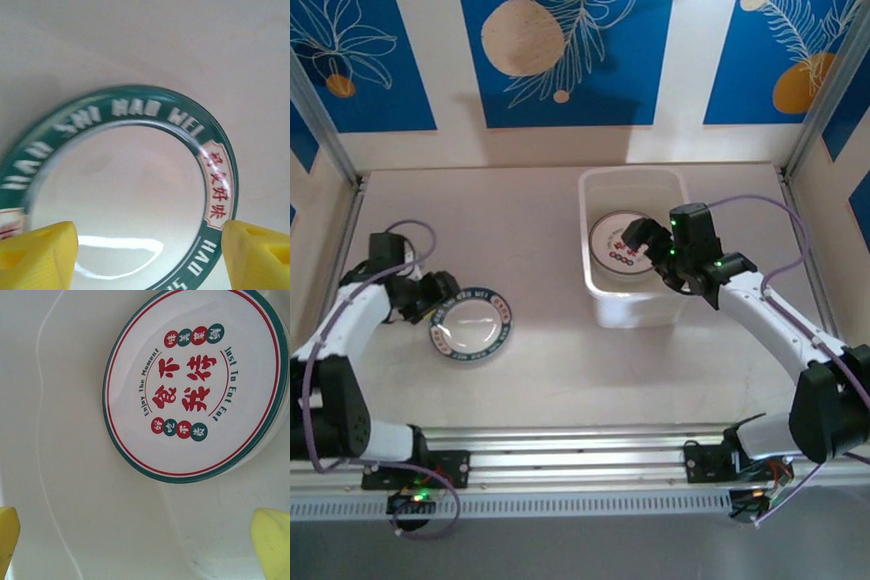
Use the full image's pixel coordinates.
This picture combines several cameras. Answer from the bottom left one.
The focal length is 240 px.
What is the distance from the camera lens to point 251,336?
187 mm

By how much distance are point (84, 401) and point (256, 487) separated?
0.192 metres

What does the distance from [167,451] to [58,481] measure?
103 millimetres

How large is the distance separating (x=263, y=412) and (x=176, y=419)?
0.075 m

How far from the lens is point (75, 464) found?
214 mm

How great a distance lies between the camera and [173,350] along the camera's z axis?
9.14 inches

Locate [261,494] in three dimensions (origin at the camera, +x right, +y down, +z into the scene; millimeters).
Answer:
(106, 54, 221)

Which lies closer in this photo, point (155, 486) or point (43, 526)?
point (43, 526)

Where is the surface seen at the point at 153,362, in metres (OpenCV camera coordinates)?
(0.009, -0.075, 0.246)

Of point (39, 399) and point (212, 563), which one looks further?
point (212, 563)

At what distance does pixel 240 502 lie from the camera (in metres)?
0.233

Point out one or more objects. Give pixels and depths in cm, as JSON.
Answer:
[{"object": "stacked plates", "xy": [193, 381], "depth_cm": 21.8}]

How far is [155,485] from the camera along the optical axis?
0.285m

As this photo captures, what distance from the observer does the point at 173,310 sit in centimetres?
23.0

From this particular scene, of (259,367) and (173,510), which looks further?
(173,510)

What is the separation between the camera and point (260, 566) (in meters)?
0.220

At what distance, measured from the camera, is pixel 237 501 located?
0.769 feet

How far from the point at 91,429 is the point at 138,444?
0.052m
